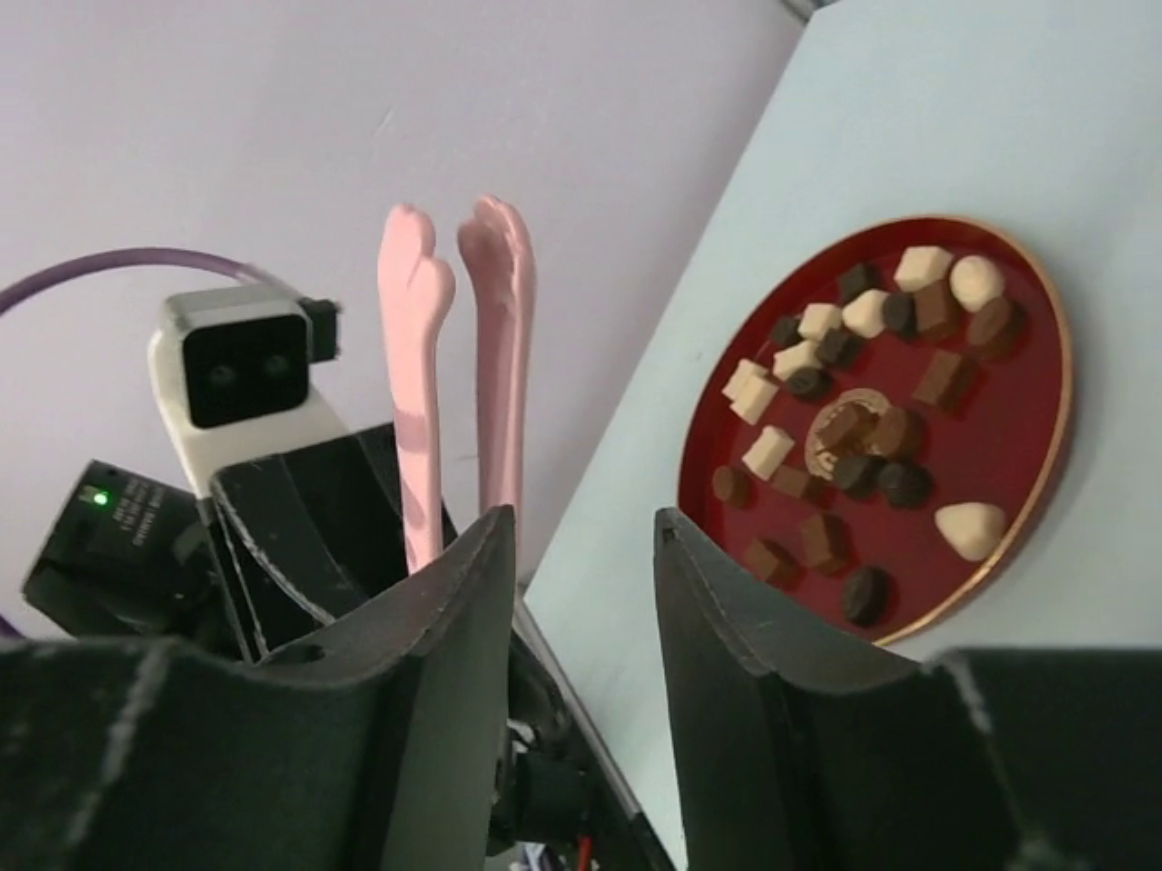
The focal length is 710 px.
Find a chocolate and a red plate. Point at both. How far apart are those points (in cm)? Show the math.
Chocolate: at (994, 327), depth ≈ 39.8 cm
Red plate: at (994, 452), depth ≈ 38.4 cm
Gap across the image ≈ 7.1 cm
Depth gap = 39.8 − 38.4 = 1.4 cm
Straight-line distance = √(gap across the image² + depth gap²) = √(7.1² + 1.4²) = 7.2 cm
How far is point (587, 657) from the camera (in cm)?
65.5
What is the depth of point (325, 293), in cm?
69.2
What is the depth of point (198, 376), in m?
0.231
